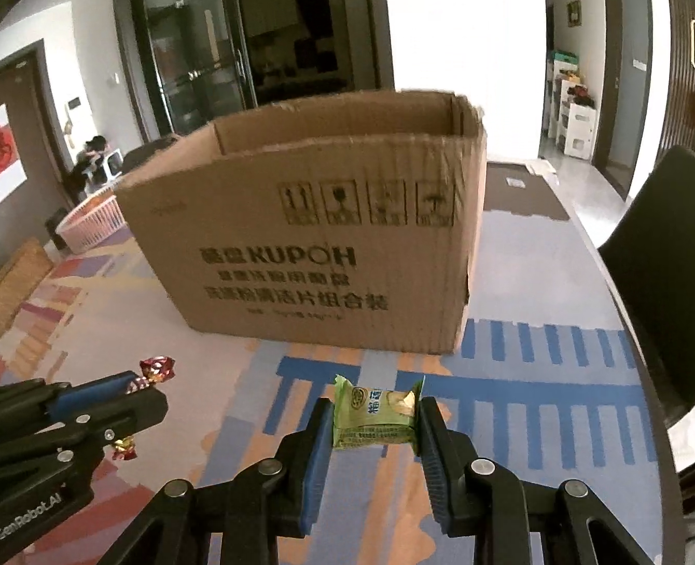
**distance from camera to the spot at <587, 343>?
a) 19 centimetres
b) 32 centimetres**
a)

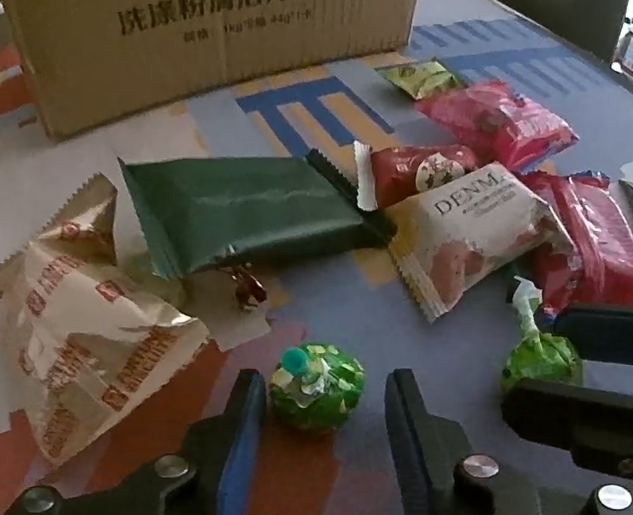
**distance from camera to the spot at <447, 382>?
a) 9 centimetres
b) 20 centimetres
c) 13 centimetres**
c)

